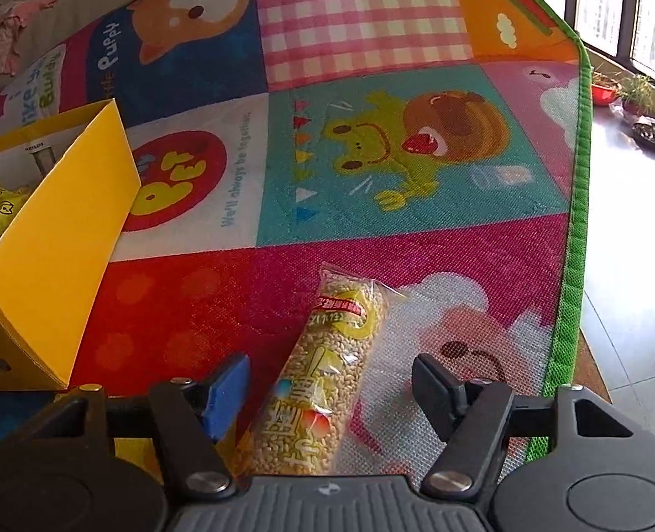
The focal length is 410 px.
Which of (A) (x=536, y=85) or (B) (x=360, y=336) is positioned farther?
(A) (x=536, y=85)

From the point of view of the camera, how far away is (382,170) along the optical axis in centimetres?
28.1

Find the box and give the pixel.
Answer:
(47, 245)

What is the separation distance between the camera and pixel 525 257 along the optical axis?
0.209 metres

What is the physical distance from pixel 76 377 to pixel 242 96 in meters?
0.291

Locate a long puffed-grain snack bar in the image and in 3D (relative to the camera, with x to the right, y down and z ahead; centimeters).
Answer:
(324, 361), at (-0.1, 3.2, 13.8)

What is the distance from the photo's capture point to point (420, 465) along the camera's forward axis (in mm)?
136

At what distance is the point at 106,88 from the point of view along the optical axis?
362 millimetres

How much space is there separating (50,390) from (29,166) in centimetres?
20.8

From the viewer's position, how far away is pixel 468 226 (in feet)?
0.760

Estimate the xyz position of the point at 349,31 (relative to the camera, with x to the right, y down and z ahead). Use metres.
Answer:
(0.020, -0.225, 0.349)

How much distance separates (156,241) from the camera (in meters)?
0.251

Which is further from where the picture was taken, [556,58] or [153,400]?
[556,58]

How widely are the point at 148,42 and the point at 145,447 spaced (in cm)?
39.0

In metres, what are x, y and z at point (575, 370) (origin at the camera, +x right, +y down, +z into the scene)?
(0.111, 0.047, 0.157)

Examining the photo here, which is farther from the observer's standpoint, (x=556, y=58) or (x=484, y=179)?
(x=556, y=58)

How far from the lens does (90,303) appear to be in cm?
20.8

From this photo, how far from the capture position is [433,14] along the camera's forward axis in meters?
0.344

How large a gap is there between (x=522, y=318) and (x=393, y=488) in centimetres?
14.9
